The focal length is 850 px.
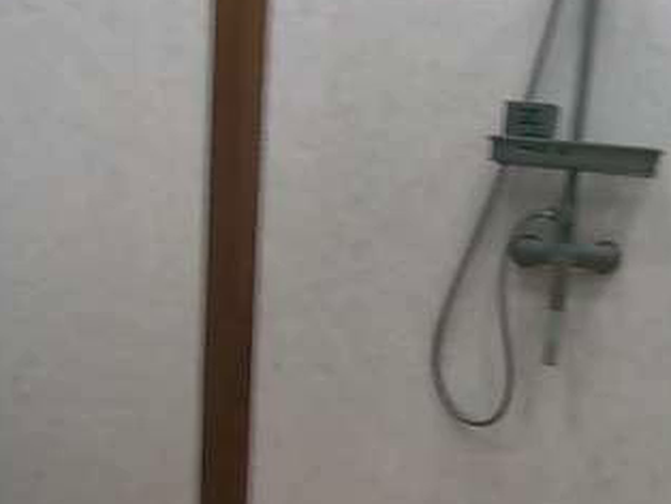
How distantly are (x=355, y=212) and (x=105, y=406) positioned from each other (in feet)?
2.169

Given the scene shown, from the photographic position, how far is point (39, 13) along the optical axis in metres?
1.773

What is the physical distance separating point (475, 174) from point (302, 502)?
0.712 metres

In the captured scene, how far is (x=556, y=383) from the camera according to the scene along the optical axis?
146.9cm

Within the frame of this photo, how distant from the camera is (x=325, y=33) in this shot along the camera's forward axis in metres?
1.582

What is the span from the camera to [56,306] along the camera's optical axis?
179.1 centimetres

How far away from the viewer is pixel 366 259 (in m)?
1.572

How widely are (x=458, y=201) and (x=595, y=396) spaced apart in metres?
0.426

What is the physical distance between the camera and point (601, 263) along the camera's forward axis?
4.618ft

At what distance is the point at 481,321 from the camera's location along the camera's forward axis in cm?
150.9

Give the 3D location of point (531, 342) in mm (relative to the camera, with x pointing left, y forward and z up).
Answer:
(-350, 1482, -162)

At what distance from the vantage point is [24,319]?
1.815 meters

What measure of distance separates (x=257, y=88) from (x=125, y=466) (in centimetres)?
116.3

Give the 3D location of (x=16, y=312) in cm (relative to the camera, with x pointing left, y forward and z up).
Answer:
(64.2, 182.1, -13.1)

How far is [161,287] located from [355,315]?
398mm

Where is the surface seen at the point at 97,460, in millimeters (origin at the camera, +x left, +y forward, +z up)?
(485, 1778, -431)

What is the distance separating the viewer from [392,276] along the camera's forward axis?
61.33 inches

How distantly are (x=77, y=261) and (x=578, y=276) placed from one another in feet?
3.220
